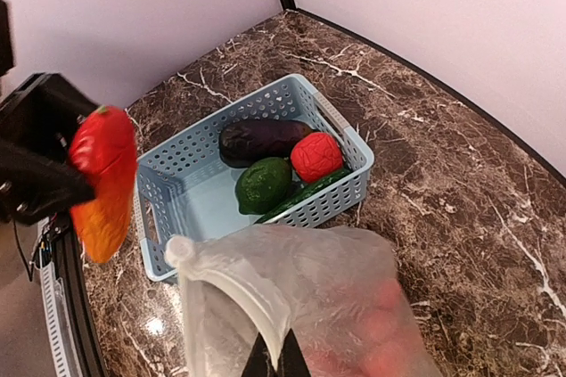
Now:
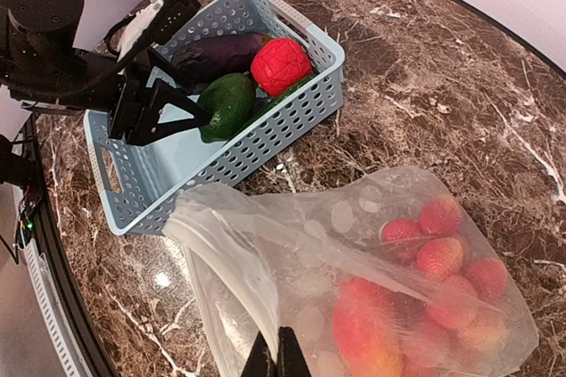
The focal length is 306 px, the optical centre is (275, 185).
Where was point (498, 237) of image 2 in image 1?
[485, 322]
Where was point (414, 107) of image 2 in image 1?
[426, 206]
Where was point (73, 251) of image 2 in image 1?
[94, 284]
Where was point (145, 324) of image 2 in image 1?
[157, 364]
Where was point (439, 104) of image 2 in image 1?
[447, 204]
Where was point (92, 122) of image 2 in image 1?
[139, 173]
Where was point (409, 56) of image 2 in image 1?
[427, 159]
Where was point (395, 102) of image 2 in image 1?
[409, 200]
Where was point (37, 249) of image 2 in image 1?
[55, 272]
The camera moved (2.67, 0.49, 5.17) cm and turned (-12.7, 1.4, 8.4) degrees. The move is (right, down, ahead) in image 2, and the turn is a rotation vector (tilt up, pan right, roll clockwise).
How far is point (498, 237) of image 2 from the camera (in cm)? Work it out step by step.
Match in image 1: (485, 322)
Lens distortion: too large to triangulate
Estimated depth: about 24.5 cm
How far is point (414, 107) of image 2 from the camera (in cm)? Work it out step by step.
Match in image 1: (426, 206)
Lens distortion: too large to triangulate
Estimated depth: about 31.0 cm
